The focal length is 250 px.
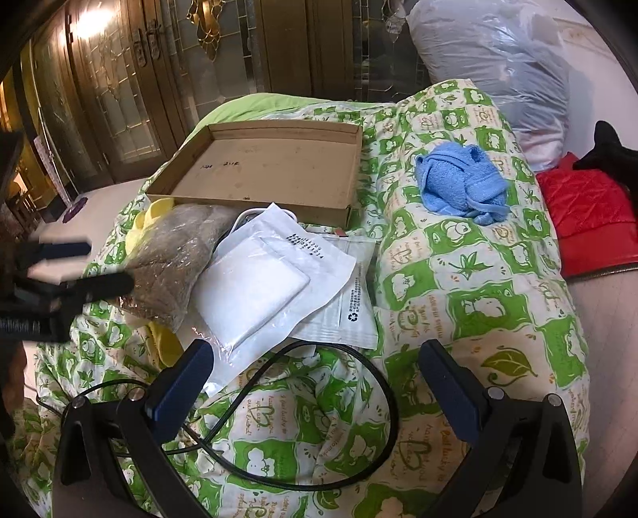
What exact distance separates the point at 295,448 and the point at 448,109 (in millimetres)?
427

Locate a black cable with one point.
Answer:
(371, 366)

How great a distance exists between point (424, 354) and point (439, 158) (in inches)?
6.70

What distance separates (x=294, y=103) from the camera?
1.409ft

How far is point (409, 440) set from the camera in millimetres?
93

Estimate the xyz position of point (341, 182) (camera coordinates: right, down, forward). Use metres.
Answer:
(0.035, -0.120, 0.323)

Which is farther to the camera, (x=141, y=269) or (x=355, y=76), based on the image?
(x=355, y=76)

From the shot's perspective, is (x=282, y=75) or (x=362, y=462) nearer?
(x=362, y=462)

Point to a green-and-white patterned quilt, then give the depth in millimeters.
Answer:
(459,287), 131 millimeters

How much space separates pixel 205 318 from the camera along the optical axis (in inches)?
6.16

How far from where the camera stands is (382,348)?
139 mm

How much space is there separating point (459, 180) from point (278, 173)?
0.246m

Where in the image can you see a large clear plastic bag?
(502, 59)

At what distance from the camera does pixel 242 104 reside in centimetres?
44.1

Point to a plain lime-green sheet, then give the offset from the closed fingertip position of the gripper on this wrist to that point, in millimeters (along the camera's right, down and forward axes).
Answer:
(254, 104), offset (-135, -392, 305)

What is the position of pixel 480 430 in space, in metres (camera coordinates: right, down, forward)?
(0.048, 0.047, 0.048)

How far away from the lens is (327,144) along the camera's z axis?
37.6cm

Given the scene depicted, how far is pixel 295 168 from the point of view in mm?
338

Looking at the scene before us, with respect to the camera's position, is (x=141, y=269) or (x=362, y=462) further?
(x=141, y=269)

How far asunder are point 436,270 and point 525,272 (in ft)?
0.211

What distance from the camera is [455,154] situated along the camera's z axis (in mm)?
176
